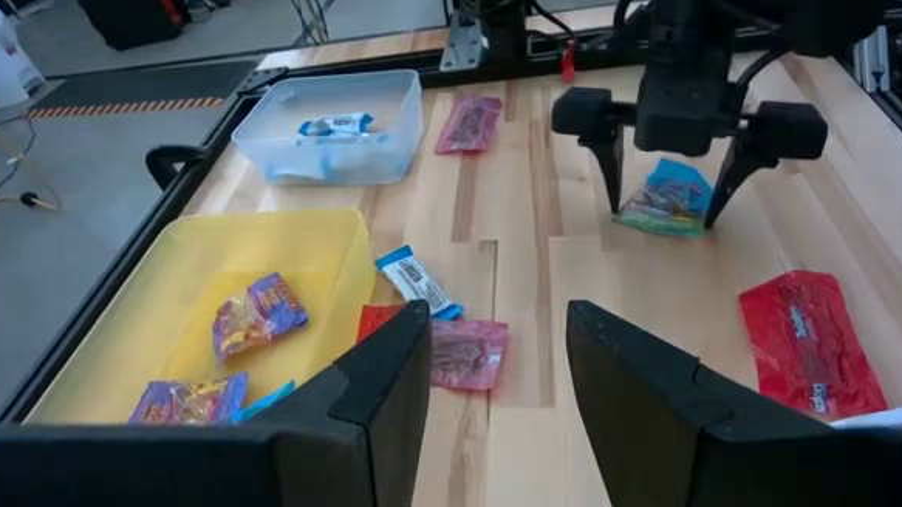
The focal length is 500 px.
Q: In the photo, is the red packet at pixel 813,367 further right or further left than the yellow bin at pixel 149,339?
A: right
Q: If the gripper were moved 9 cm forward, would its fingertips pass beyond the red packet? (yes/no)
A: No
